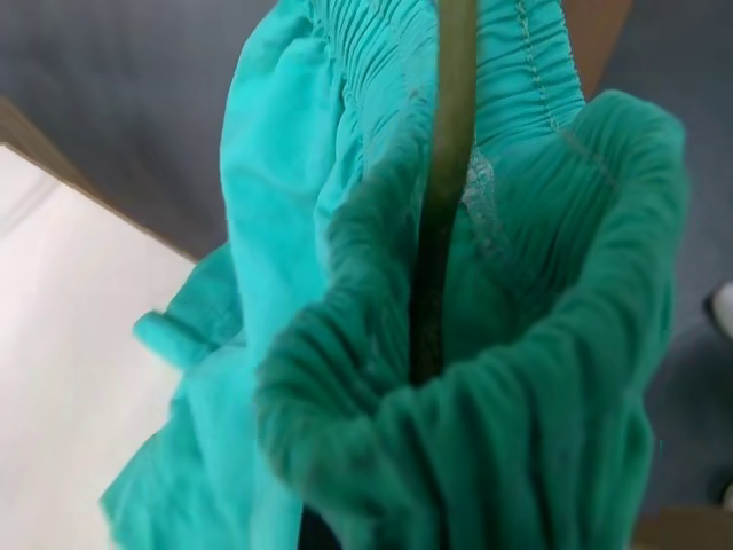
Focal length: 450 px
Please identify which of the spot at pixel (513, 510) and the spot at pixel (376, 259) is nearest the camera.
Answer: Between the spot at pixel (513, 510) and the spot at pixel (376, 259), the lens is nearest to the spot at pixel (513, 510).
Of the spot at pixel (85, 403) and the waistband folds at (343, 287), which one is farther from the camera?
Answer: As for the waistband folds at (343, 287) and the spot at pixel (85, 403), the farther away is the spot at pixel (85, 403).
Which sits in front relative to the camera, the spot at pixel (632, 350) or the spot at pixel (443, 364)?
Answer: When the spot at pixel (632, 350) and the spot at pixel (443, 364) are compared by distance to the camera, the closer is the spot at pixel (632, 350).
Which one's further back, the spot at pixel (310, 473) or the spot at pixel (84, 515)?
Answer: In this photo, of the spot at pixel (310, 473) and the spot at pixel (84, 515), the more distant one is the spot at pixel (84, 515).
